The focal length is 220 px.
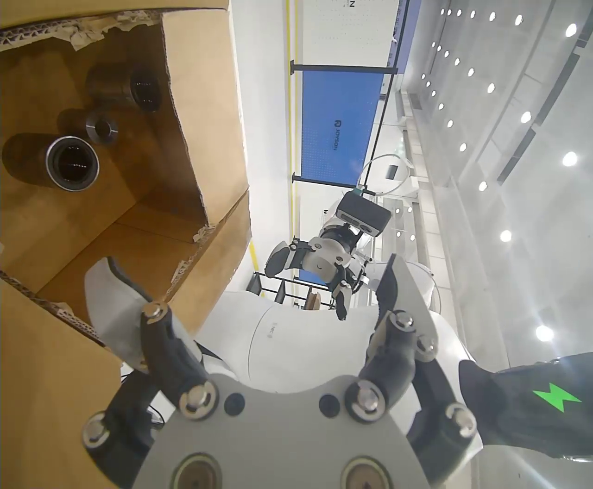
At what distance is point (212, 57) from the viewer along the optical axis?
0.22 metres

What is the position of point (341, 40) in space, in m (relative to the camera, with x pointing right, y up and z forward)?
(0.563, 2.009, 2.029)

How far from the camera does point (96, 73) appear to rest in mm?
232

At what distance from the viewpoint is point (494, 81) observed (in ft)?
15.59

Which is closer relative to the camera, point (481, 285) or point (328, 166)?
point (328, 166)

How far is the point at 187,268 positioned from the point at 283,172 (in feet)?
9.86

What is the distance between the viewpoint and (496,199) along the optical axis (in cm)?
497.4

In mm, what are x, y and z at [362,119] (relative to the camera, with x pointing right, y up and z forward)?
(926, 1512, 2543)

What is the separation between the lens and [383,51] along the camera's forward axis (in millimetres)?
1992

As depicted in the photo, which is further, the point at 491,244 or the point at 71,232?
the point at 491,244

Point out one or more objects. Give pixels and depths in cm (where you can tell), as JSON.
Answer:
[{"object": "large cylinder", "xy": [50, 162], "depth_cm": 17.3}, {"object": "small ring", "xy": [94, 125]}]

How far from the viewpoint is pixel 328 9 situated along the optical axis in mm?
1877

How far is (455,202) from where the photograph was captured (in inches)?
228.57

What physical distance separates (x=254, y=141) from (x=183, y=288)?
2.10 meters

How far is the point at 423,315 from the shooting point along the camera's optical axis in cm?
8.7

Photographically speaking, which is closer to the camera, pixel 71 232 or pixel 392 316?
pixel 392 316

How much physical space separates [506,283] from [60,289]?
6435 mm

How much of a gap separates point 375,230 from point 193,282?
243 mm
